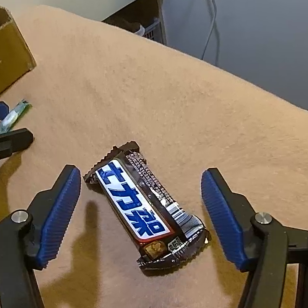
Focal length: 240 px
I want to know how far the spot at x=136, y=108 is from the camera. [cm] Just the number.
=> 17.6
Between the spot at x=98, y=27 and the dark chocolate bar near x=149, y=208, which is nearer the lens?
=> dark chocolate bar near x=149, y=208
The spot at x=107, y=26 is how far from the spot at x=48, y=248, in cm? Just the number.
=> 26.0
Estimate, in the real 3D scene, the distance from the spot at x=267, y=164 to the spot at x=131, y=291. [cm] Just the number.
=> 11.3
Please report the distance between the lens and the spot at x=48, y=248. [cm] Just the number.
=> 6.9
Is the spot at x=107, y=26 nearer than 10 cm to the camera or not? Reply YES or NO.
=> NO.
Using depth, how far is the dark chocolate bar near x=149, y=208 from the spot at x=98, y=27, in cm? Just the number.
=> 22.6
Give me the range from the camera to the spot at x=64, y=88. [cm] Just the number.
=> 19.8
